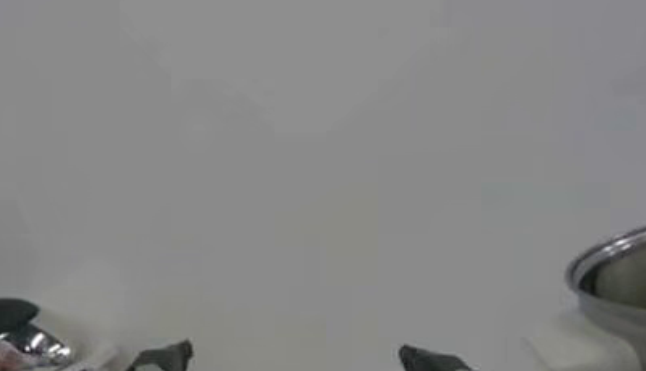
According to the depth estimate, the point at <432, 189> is six hundred forty-seven millimetres from the camera.
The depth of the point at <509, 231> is six hundred forty-three millimetres.
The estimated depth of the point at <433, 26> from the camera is six hundred fifty-three millimetres.
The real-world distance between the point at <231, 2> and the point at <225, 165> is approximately one hundred ninety-nine millimetres.
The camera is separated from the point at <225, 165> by six hundred fifty-seven millimetres.
